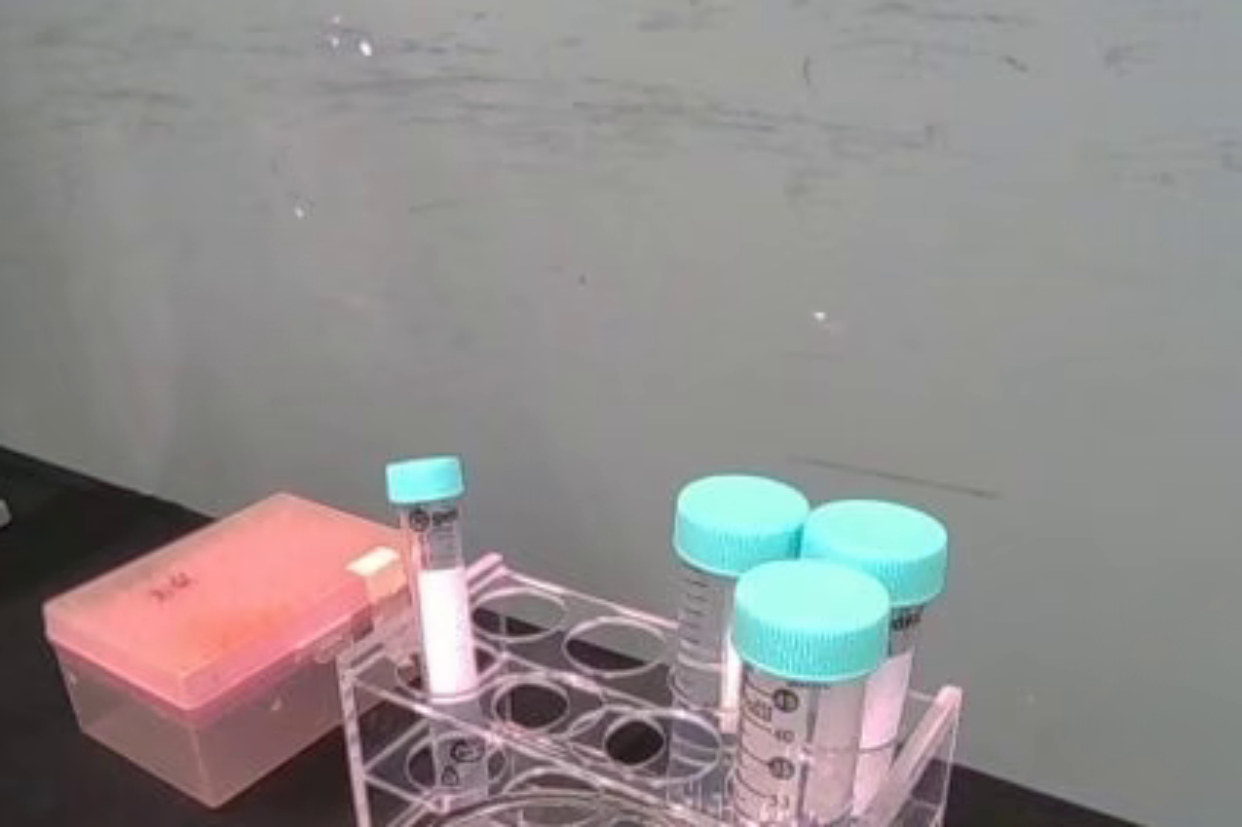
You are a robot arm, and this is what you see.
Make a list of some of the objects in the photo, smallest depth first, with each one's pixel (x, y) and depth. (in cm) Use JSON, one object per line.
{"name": "centrifuge tube", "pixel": [904, 547], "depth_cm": 27.0}
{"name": "centrifuge tube", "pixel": [729, 524], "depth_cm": 28.7}
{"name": "centrifuge tube", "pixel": [428, 495], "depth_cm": 32.1}
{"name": "pink plastic box", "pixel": [203, 658], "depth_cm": 36.9}

